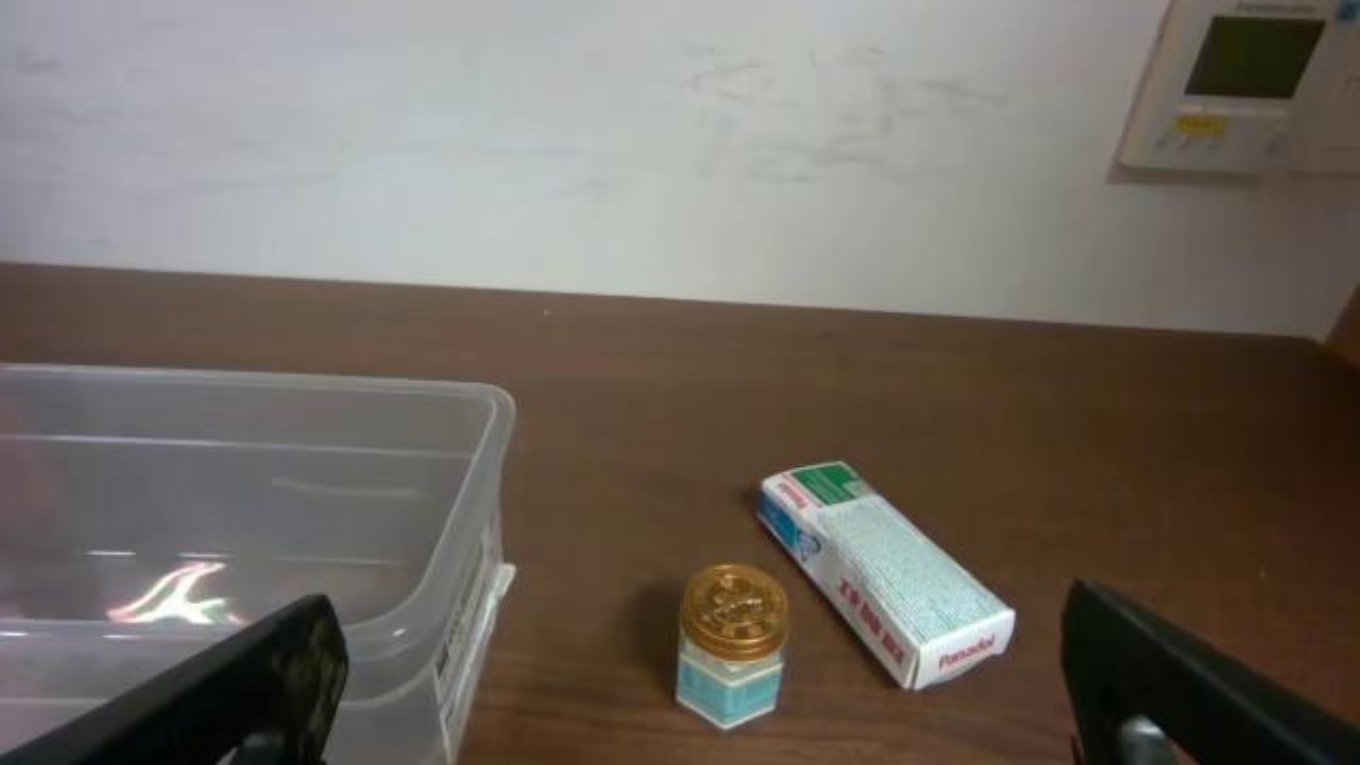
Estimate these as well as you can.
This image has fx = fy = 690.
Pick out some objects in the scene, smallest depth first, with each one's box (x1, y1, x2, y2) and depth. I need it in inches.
- small jar: [676, 563, 788, 729], 9.7 in
- clear plastic bin: [0, 366, 514, 765], 12.4 in
- white wall control panel: [1120, 0, 1360, 172], 20.0 in

